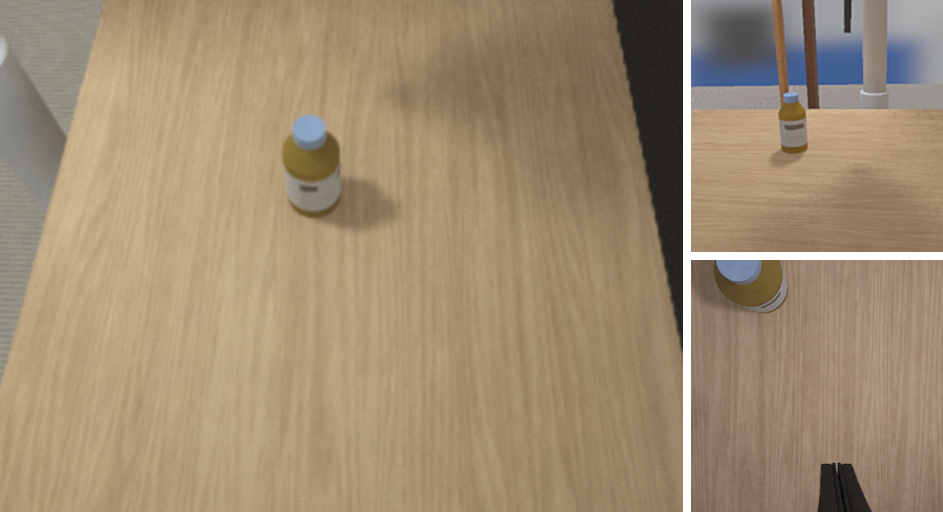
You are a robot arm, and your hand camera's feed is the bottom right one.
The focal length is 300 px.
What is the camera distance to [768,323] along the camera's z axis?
33.2cm

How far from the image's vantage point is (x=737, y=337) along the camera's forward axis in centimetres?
33.3

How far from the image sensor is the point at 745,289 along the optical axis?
0.233 m

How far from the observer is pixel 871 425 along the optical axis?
13.88 inches

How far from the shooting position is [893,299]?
33.1 cm

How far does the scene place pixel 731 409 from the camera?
34.6cm

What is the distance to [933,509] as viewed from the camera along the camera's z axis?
1.217 feet
